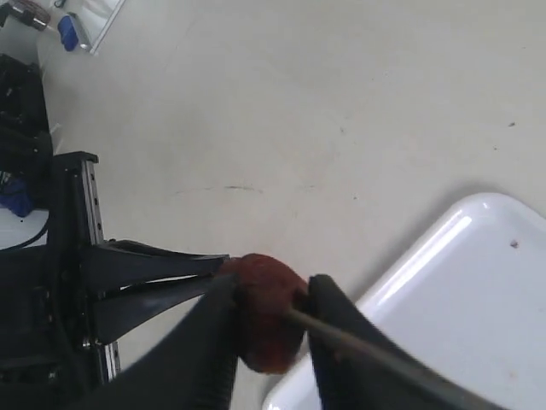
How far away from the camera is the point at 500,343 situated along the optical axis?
249 millimetres

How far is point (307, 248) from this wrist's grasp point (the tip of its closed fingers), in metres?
0.258

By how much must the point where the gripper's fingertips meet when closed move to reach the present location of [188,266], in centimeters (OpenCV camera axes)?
(-4.2, 0.5, 8.6)

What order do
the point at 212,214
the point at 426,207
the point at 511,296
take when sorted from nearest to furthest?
the point at 511,296
the point at 426,207
the point at 212,214

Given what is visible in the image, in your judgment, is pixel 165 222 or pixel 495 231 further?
pixel 165 222

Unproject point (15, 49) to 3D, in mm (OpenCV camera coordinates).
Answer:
(-972, -524, 1612)

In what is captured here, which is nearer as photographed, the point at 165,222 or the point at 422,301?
the point at 422,301

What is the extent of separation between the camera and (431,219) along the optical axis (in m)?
0.306

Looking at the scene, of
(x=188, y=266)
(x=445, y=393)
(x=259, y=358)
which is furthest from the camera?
(x=188, y=266)

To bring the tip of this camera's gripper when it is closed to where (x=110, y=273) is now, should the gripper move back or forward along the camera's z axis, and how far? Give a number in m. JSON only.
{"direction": "forward", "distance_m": 0.094}

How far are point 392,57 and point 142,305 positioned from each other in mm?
303

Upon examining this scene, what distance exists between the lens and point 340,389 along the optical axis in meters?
0.081

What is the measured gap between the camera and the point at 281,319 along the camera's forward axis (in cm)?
10.4

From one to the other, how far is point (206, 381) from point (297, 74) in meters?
0.433

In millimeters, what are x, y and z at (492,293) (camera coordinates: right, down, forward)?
(136, 65, 261)

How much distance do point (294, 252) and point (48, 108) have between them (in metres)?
1.060

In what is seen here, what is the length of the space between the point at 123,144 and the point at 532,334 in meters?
0.662

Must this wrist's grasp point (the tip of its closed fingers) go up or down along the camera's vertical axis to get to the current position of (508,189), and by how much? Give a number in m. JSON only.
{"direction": "up", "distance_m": 0.033}

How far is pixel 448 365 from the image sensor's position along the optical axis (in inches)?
10.40

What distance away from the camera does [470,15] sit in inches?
13.54

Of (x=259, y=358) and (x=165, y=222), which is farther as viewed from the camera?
(x=165, y=222)

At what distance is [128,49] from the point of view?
0.887 m

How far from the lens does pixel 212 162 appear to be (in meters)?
0.528

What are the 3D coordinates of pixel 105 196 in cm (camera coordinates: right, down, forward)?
(-28.0, 1.5, 71.2)

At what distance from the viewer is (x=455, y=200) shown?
29.9 cm

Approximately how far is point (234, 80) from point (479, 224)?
1.228ft

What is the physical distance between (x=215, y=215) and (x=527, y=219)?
1.041 ft
